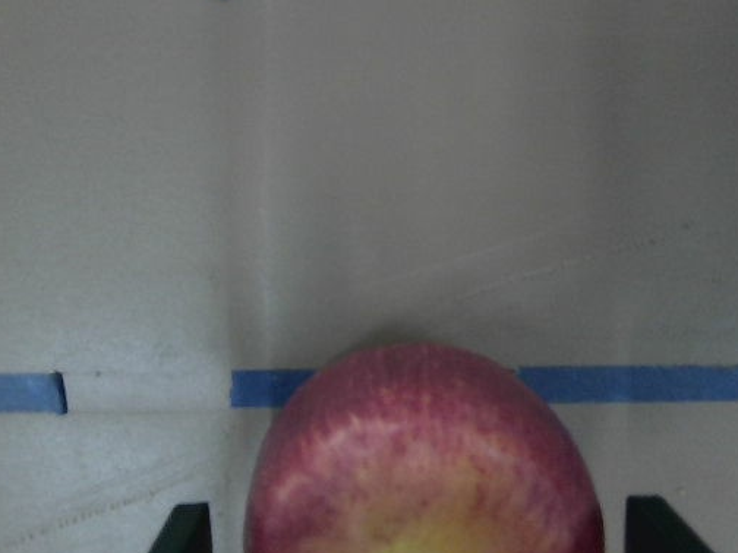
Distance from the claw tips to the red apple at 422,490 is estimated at 50mm.
